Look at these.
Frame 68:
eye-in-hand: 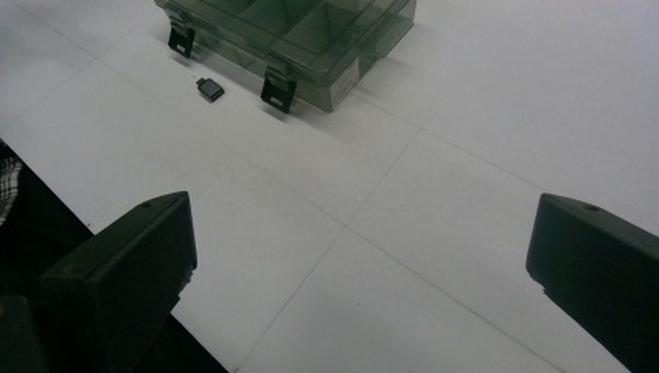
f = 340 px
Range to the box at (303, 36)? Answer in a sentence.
I'd estimate 10.3 inches.
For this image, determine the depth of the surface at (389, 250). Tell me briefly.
Close to 8.4 inches.
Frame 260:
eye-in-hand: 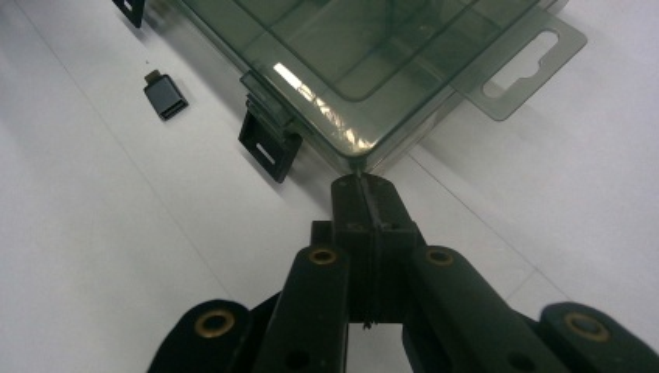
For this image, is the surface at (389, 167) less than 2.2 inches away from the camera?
No
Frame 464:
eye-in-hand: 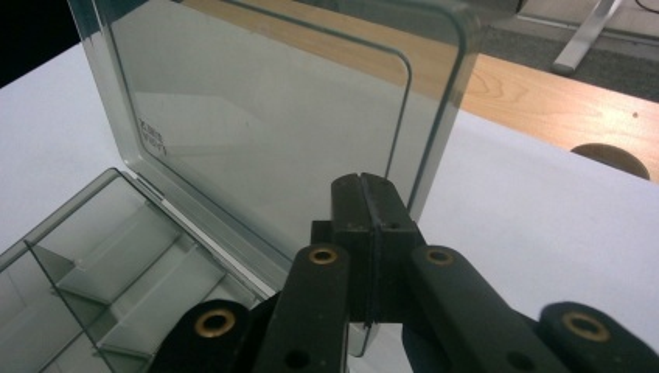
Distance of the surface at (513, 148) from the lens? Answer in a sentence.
It's 9.3 inches away.
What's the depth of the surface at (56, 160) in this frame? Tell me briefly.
About 11.8 inches from the camera.
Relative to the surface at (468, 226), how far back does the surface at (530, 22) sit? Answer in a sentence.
My estimate is 45.5 inches.
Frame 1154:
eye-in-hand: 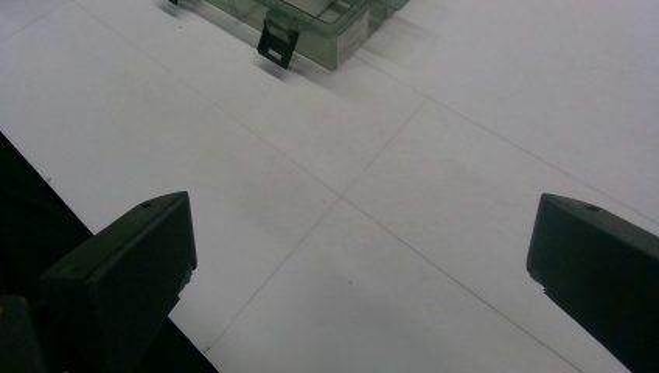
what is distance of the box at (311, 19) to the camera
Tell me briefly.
Estimated at 7.9 inches.
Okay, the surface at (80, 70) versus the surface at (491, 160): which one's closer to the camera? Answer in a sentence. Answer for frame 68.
That's the surface at (491, 160).
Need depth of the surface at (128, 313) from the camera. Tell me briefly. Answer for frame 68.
2.5 inches from the camera.
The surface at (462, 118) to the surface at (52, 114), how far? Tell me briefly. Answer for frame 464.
Straight line: 15.5 inches.
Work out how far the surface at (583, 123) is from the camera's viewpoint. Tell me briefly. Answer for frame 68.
Close to 9.4 inches.
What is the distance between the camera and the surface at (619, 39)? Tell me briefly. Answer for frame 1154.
9.5 inches, roughly.
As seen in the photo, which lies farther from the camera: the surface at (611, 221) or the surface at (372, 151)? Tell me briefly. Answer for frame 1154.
Probably the surface at (372, 151).
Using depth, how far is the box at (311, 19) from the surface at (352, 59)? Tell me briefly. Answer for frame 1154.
Estimated: 2.0 inches.
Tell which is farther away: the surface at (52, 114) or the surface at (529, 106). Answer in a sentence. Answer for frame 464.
The surface at (52, 114) is further away.
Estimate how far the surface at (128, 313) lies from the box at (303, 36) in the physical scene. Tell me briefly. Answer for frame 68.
Approximately 9.6 inches.
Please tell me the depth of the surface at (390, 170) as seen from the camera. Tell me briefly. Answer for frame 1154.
Depth: 8.1 inches.
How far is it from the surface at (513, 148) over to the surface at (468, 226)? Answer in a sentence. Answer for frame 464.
It comes to 2.9 inches.
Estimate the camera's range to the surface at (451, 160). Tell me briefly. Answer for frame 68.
Roughly 9.3 inches from the viewpoint.
